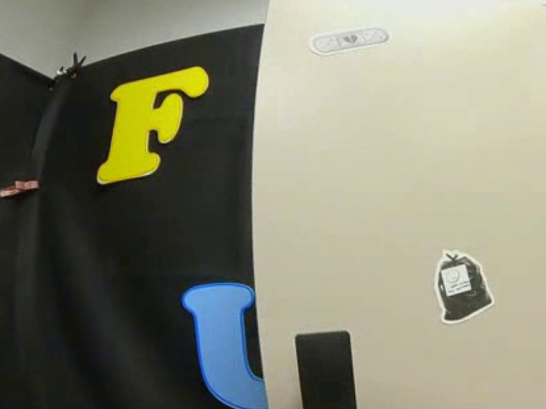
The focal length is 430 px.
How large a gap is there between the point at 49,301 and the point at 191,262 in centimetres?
38.7

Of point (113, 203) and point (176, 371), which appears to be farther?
point (113, 203)

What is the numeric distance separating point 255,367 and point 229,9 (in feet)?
3.361

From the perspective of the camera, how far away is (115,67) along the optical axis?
1064mm

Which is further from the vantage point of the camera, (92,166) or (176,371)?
(92,166)

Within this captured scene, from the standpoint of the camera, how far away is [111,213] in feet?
3.064

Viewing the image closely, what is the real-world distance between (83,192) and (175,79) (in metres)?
0.357

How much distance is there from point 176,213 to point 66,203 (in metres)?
0.324

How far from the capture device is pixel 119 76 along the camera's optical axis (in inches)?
41.22

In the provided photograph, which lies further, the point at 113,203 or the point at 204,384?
the point at 113,203

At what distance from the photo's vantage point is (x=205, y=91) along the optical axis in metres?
0.953

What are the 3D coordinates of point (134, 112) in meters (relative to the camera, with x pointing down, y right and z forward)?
(-0.265, -0.344, 0.991)

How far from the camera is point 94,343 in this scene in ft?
2.763

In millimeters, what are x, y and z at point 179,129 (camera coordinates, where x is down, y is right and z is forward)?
(-196, -214, 942)

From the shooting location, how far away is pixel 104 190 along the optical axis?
95.6 cm

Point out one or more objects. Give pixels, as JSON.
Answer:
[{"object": "tall cream cabinet door", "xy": [470, 247]}]

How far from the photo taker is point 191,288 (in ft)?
2.745

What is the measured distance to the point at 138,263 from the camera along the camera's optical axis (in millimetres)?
883
